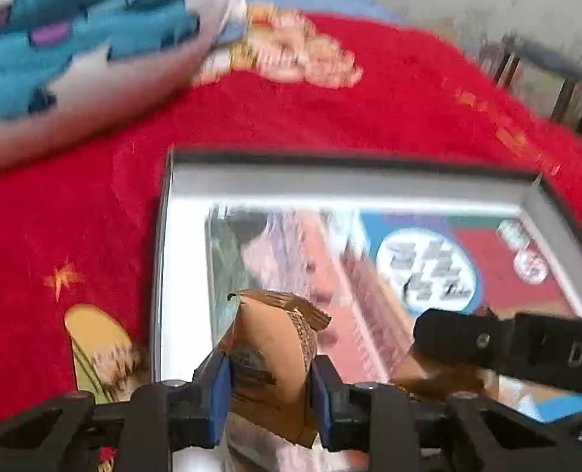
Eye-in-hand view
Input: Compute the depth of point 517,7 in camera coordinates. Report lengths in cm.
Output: 138.5 cm
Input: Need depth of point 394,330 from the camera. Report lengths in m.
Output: 0.260 m
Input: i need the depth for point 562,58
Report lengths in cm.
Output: 116.0 cm
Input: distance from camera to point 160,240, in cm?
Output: 24.0 cm
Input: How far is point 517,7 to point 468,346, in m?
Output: 1.734 m
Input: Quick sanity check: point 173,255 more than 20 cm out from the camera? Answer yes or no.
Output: Yes
